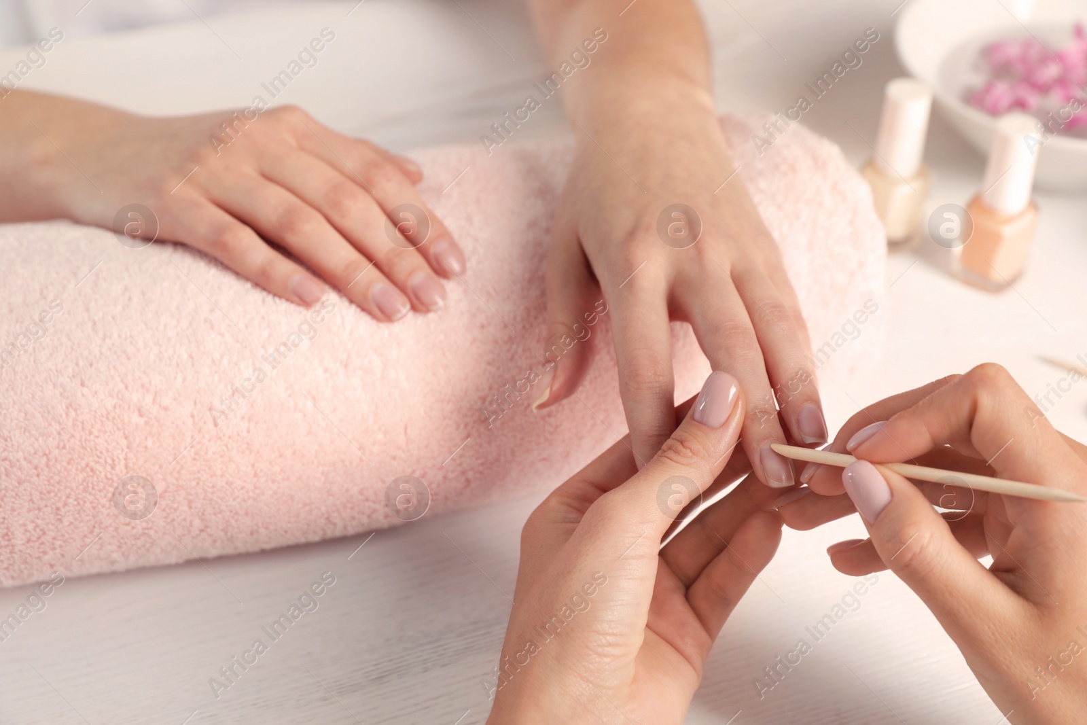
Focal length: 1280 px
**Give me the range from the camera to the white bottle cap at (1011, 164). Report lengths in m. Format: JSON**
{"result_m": 0.478}

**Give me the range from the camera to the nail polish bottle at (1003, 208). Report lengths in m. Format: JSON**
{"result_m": 0.492}

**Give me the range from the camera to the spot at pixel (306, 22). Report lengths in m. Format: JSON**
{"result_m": 0.585}

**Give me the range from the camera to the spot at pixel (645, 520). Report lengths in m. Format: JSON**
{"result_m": 0.360}

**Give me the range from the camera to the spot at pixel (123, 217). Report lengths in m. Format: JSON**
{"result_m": 0.429}

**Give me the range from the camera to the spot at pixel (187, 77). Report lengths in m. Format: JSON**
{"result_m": 0.574}

